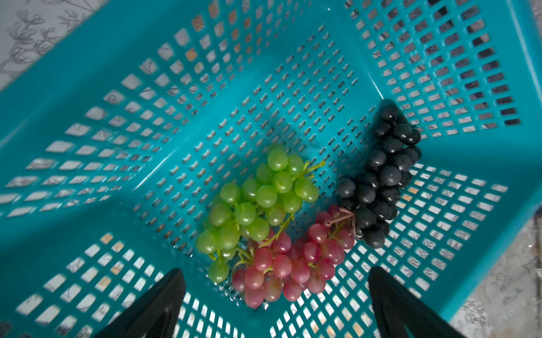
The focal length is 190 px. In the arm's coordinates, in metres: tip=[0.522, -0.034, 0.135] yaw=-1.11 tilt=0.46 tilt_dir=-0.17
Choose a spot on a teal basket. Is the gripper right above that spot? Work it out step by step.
Teal basket: at (87, 58)
Going straight down, the gripper lands at: (250, 223)
Error right in the image: about -0.072 m
Error up in the image: about 0.091 m
Image right, in the arm's axes = (cos(yaw), sin(yaw)) = (cos(-1.11), sin(-1.11)) = (0.445, -0.896)
Image up, in the arm's axes = (-sin(yaw), cos(yaw)) = (0.896, 0.445)
Move = error right * image right + error up * image up = -0.072 * (0.445, -0.896) + 0.091 * (0.896, 0.445) = (0.049, 0.105) m
Goal = tip + move = (0.522, -0.034) + (0.049, 0.105) = (0.571, 0.071) m
Length of the move = sqrt(0.049^2 + 0.105^2) = 0.116 m
Lined up (within 0.02 m)? 0.116 >= 0.02, so no
